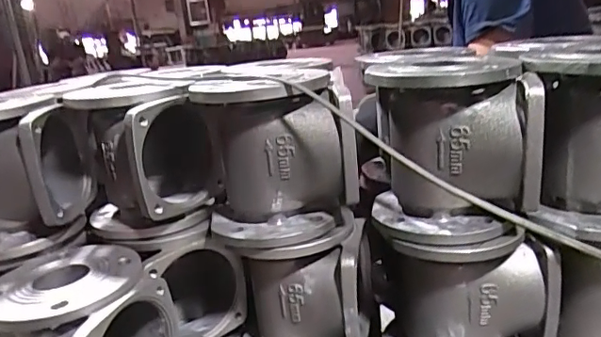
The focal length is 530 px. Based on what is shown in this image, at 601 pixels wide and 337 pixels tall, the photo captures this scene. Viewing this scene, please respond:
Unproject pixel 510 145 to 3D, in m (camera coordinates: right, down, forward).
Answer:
(0.229, -0.025, 0.575)

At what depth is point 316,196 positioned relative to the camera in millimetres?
671

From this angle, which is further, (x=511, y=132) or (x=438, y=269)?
(x=438, y=269)

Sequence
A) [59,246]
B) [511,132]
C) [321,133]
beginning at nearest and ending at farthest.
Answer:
[511,132] → [321,133] → [59,246]

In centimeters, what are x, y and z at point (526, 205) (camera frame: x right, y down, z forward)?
(24.8, 4.1, 57.8)

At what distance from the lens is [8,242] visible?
2.381 ft

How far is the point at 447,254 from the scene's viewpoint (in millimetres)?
595

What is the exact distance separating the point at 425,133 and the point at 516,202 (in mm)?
128

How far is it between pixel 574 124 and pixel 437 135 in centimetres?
14.9

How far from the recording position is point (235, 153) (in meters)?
0.641

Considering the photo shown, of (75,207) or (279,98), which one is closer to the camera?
(279,98)

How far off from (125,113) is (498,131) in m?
0.444

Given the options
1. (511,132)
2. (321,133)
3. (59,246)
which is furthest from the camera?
(59,246)

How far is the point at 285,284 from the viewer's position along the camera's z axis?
0.687m

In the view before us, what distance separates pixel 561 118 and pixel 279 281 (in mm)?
394

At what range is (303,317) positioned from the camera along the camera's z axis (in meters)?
0.688

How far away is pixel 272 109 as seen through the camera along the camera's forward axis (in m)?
0.625

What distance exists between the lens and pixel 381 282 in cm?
87.9

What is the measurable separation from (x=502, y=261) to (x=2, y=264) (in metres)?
0.636

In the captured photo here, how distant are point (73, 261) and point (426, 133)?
0.469 meters

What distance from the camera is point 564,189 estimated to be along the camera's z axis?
59.4 cm

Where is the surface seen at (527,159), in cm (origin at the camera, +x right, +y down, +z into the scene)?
(23.8, -0.9, 55.2)

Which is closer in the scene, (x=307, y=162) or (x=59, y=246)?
(x=307, y=162)
